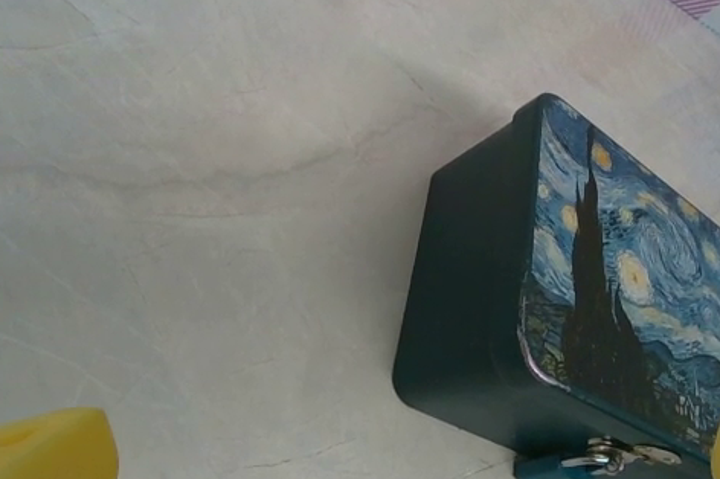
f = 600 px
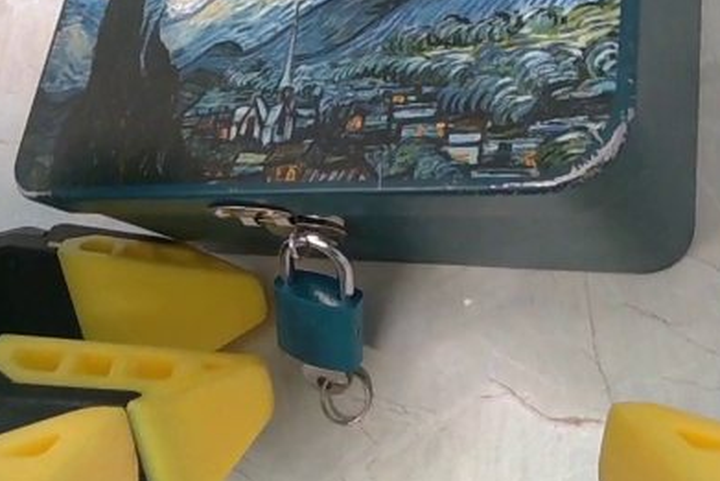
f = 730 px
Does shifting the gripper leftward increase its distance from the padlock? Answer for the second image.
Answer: nope
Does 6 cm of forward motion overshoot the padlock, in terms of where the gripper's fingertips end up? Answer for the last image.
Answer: nope
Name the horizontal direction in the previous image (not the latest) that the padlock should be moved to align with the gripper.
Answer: left
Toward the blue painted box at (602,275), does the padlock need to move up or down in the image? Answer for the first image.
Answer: up
